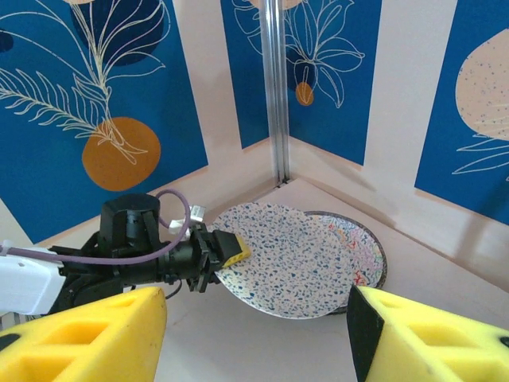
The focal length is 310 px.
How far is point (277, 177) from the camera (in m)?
0.978
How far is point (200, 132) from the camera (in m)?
0.753
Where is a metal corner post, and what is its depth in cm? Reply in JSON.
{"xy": [269, 23], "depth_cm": 72.7}
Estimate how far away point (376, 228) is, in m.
0.731
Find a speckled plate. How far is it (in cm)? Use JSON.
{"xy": [296, 276], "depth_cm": 49.0}
